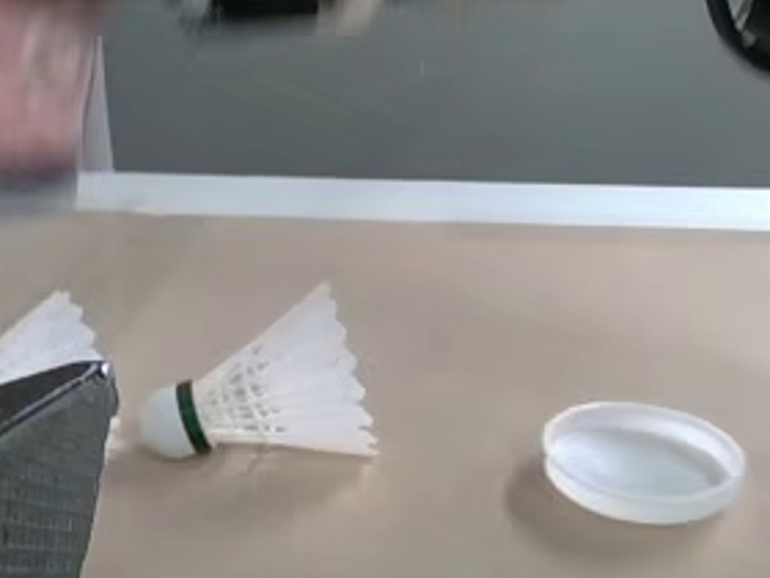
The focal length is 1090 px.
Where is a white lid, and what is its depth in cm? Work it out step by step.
Location: (633, 463)
Endpoints: (545, 452), (744, 476)
Apparent span = sqrt((744 - 545)**2 + (476 - 452)**2) = 200 px
True span ~ 6.5 cm
Distance = focal length * true span / apparent span = 1090 * 6.5 / 200 = 35.4 cm
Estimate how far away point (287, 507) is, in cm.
34.6
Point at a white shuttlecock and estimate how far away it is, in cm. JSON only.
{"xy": [287, 394], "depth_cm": 36.4}
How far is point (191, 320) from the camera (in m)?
0.474
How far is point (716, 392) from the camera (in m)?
0.422
